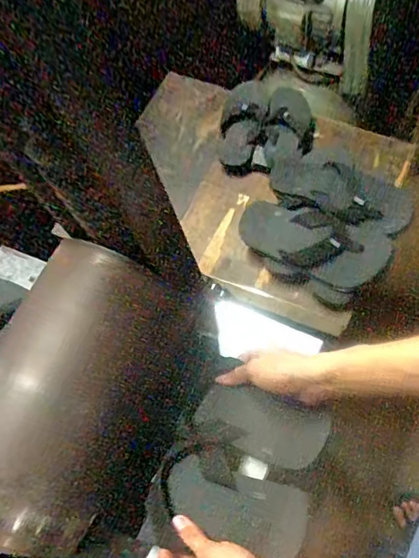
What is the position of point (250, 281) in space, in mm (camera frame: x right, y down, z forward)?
(92, 12, 969)

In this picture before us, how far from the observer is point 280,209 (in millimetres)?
928

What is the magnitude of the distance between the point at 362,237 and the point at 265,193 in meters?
0.25

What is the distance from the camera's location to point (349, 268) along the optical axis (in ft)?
2.81

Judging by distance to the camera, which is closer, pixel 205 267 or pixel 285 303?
pixel 285 303

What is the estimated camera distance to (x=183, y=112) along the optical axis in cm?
117.2

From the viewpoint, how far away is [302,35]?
1.40m

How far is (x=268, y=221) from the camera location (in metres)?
0.94

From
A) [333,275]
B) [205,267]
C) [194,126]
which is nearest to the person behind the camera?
[333,275]

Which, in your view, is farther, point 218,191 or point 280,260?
point 218,191

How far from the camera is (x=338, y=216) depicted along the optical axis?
2.874 feet

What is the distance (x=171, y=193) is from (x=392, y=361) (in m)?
0.73

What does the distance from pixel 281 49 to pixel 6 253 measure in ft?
3.17

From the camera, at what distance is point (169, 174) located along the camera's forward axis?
1.09m

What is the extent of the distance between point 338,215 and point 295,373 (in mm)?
477

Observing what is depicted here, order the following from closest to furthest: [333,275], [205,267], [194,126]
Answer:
[333,275] < [205,267] < [194,126]

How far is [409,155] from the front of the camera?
101.5cm

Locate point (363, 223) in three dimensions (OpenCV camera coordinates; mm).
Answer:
(294, -102, 869)

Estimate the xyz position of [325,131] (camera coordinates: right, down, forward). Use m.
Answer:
(0.267, -0.316, 1.074)

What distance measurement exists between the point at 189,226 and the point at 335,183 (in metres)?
0.33

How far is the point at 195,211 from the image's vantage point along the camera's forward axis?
42.50 inches

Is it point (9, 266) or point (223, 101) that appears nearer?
point (9, 266)

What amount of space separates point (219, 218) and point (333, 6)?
2.305 feet
